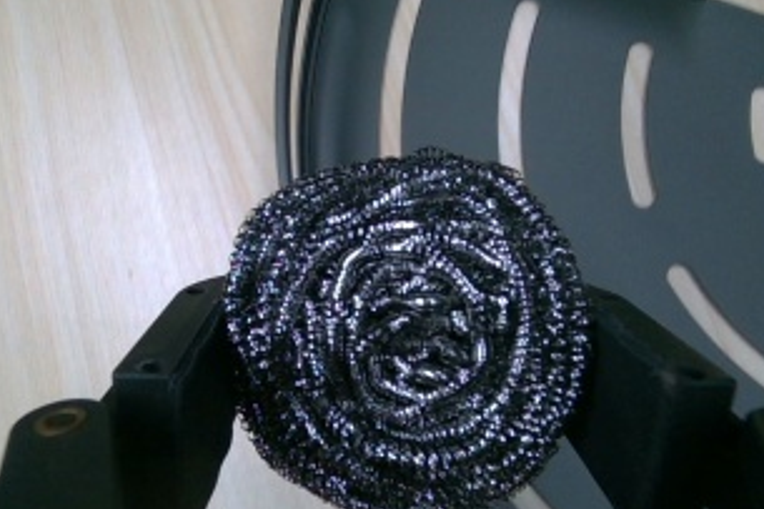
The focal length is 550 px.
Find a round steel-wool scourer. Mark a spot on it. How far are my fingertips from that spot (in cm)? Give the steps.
Where the fingertips would meet: pixel (382, 304), depth ≈ 11.2 cm
Round steel-wool scourer: pixel (409, 302), depth ≈ 6.4 cm
Forward = object depth - fingertip depth = 6.4 - 11.2 = -4.8 cm
Right of the fingertips ≈ -0.1 cm
Down from the fingertips ≈ -0.3 cm
Straight-line distance = sqrt(forward^2 + right^2 + down^2) = sqrt((-4.8)^2 + (-0.1)^2 + (-0.3)^2) = 4.8 cm
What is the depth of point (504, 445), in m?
0.07
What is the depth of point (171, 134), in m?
0.20
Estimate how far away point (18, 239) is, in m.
0.20
